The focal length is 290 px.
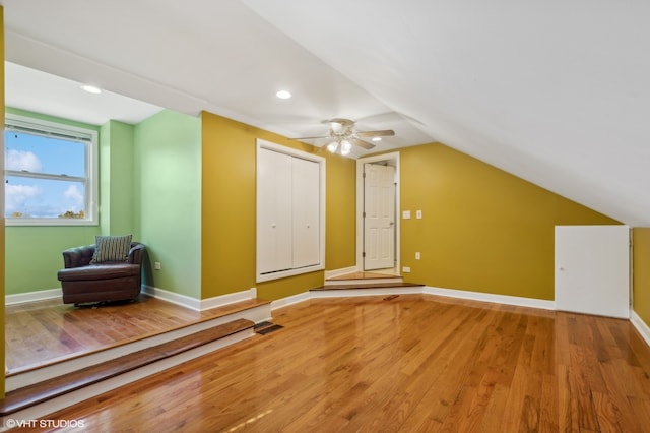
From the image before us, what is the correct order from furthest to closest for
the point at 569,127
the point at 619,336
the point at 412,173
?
the point at 412,173
the point at 619,336
the point at 569,127

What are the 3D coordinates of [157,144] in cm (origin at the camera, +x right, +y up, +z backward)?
(-234, 100, -402)

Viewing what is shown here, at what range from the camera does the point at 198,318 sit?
119 inches

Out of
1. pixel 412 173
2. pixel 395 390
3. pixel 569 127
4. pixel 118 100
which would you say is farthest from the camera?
pixel 412 173

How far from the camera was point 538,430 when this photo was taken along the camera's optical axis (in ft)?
5.52

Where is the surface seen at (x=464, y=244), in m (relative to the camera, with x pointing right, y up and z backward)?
(2.21, -0.44, -4.54)

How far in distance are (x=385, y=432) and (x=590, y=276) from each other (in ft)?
12.1

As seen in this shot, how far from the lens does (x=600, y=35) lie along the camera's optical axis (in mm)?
507

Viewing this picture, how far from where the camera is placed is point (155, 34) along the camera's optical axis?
6.74ft

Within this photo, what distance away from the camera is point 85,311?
131 inches

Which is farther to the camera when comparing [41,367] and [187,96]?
[187,96]

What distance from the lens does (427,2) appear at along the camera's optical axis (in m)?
0.78

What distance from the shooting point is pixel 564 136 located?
122cm

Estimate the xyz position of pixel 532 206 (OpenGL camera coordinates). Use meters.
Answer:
(2.91, 0.14, -4.02)

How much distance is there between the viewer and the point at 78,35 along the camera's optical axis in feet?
6.72

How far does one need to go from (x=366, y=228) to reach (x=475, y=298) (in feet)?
7.23

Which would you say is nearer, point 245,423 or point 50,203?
point 245,423

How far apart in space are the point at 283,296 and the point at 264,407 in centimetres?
232

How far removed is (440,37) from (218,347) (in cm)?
304

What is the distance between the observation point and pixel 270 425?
1.75 meters

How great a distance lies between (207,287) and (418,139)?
3.78 meters

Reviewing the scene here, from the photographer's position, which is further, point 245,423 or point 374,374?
point 374,374

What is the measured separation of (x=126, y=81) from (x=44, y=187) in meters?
2.65
